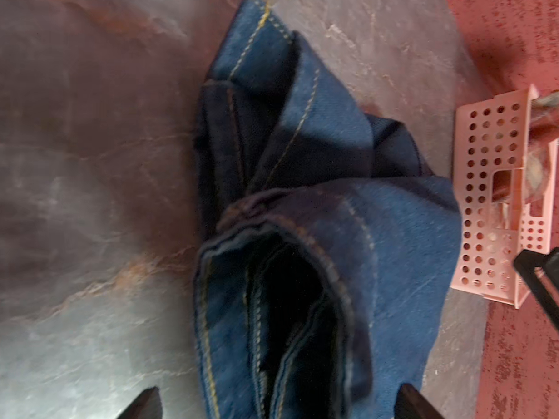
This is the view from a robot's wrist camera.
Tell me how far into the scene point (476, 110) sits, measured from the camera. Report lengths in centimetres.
40.9 centimetres
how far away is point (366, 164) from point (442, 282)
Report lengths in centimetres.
8.1 centimetres
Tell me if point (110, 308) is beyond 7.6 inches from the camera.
nope
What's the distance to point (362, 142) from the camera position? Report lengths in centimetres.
18.7 centimetres
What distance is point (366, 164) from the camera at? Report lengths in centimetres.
19.3 centimetres
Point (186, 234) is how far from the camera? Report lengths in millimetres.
155 millimetres
